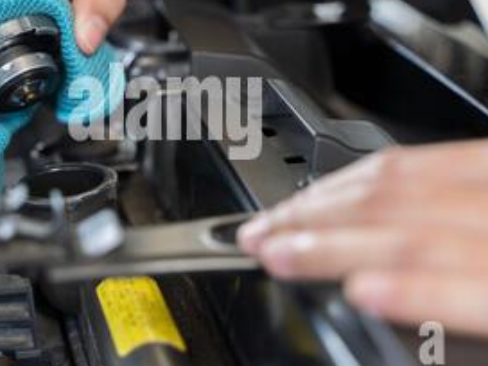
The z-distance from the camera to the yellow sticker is 746 mm.
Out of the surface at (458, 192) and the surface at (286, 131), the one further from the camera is the surface at (286, 131).
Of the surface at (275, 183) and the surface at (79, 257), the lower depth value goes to the surface at (79, 257).
